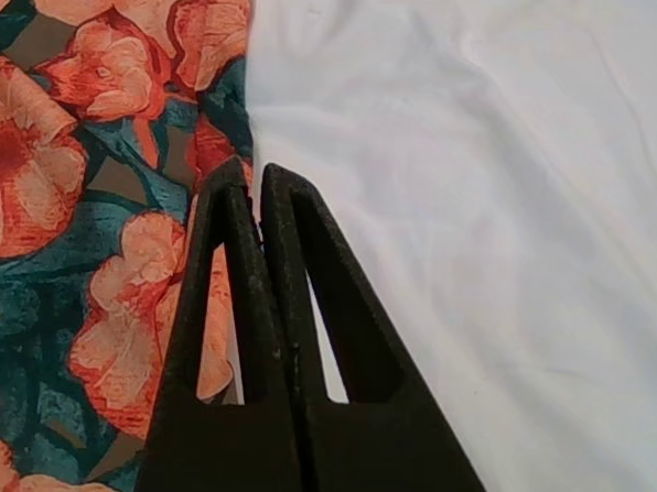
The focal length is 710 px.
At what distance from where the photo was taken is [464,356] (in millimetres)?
275

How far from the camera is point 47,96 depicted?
30.1cm

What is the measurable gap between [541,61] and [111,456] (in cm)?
25.8

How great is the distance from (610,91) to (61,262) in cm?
25.6

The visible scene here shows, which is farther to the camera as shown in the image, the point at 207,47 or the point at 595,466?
the point at 207,47

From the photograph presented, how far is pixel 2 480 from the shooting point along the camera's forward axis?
24.4cm

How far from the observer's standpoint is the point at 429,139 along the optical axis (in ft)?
1.03

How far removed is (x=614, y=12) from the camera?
371 millimetres

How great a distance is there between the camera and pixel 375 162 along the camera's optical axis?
0.31 metres

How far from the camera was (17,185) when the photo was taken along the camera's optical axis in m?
0.29

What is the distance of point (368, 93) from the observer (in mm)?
329

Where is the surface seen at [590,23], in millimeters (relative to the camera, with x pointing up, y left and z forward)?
(109, -125, 365)

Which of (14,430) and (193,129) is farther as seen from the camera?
(193,129)

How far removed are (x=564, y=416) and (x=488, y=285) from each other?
0.05m

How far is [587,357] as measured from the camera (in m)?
0.28

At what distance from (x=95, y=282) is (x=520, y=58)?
21.9 centimetres

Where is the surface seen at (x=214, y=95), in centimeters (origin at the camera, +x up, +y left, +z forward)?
(7.0, 5.3, 32.3)

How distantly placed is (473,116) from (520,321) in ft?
0.30

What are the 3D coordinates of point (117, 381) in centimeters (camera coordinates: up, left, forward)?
(-5.2, 8.0, 26.4)

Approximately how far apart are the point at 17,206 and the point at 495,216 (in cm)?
19.8
